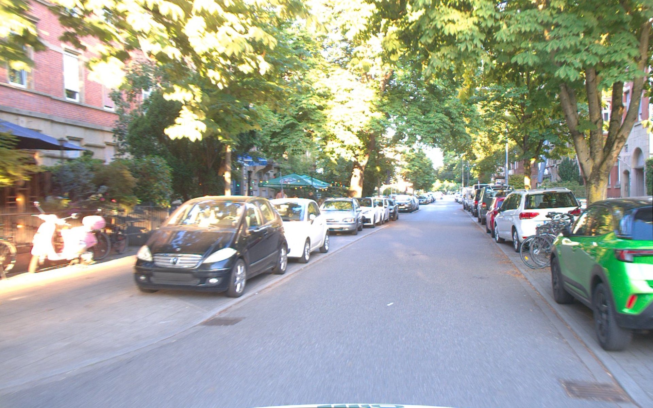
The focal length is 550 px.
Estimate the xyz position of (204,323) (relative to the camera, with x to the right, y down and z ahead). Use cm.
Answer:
(-166, 152, 716)

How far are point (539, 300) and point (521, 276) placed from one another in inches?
93.9

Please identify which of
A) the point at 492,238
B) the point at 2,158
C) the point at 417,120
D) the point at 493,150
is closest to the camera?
the point at 2,158

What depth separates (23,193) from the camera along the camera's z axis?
11.6 meters

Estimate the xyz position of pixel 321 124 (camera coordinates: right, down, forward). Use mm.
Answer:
(-555, -3853, 29044)

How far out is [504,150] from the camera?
52.7 m

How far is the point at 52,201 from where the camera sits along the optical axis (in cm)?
1238

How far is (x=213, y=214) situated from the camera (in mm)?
10122

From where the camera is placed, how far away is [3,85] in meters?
19.7

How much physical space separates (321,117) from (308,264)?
16682mm

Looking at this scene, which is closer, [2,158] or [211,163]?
[2,158]

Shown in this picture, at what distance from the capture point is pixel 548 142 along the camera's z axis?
80.8 feet

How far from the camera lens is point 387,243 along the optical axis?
17.0m

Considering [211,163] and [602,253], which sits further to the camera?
[211,163]

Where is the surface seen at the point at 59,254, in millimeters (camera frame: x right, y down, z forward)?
(-5719, 1067, 11517)

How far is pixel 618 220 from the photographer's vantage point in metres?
5.96

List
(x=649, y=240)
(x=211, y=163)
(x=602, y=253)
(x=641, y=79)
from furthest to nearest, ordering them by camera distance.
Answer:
(x=211, y=163)
(x=641, y=79)
(x=602, y=253)
(x=649, y=240)

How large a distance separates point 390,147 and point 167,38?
4153 centimetres

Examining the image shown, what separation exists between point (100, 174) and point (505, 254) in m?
10.8

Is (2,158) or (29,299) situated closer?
(29,299)

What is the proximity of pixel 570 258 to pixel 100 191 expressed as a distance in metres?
10.7

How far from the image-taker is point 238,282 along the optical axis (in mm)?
9012

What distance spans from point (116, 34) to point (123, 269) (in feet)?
19.6
